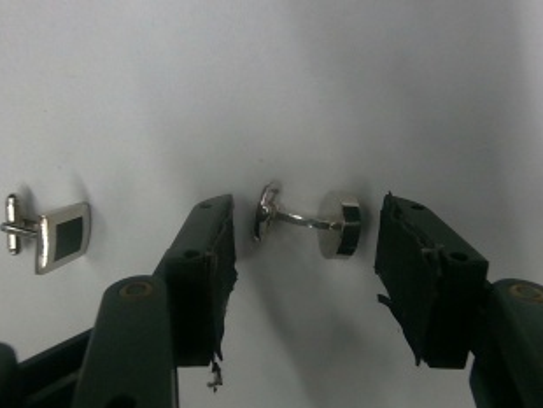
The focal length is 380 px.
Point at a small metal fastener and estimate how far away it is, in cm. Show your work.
Pixel: (338, 223)
Edges: (256, 212), (359, 229)
Apparent size = √((359 - 256)² + (229 - 212)²) = 104 px
Physical size ≈ 2.8 cm
Distance = focal length · physical size / apparent size = 380 · 2.8 / 104 = 10.2 cm
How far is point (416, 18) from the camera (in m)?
0.10
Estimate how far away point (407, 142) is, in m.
0.11
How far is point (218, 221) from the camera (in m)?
0.08
